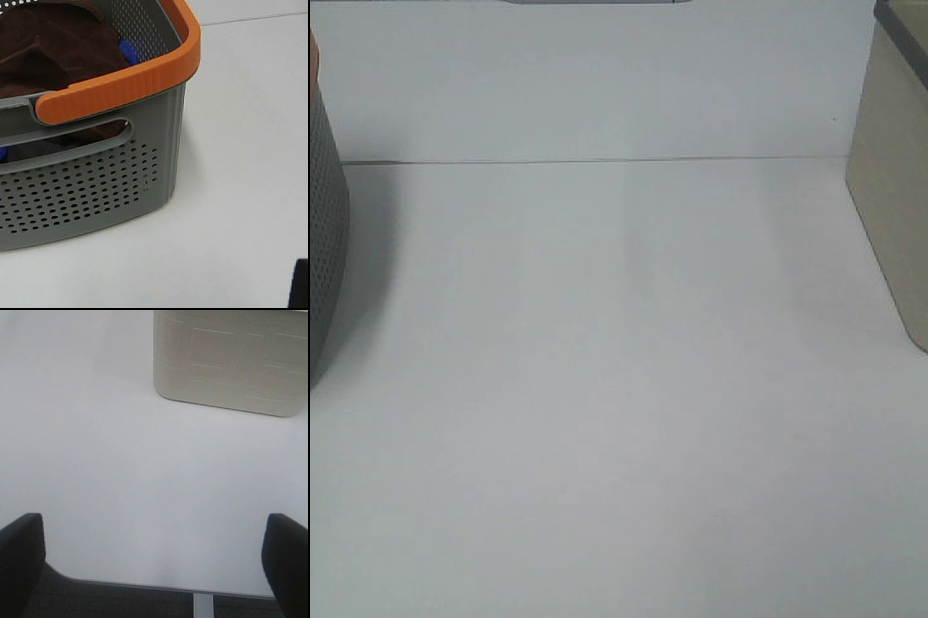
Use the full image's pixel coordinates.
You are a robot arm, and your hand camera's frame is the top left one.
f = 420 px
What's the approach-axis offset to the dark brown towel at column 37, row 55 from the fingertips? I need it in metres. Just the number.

0.382

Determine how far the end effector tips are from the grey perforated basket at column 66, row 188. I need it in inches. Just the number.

10.1

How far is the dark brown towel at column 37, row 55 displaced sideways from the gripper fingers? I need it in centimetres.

left by 8.9

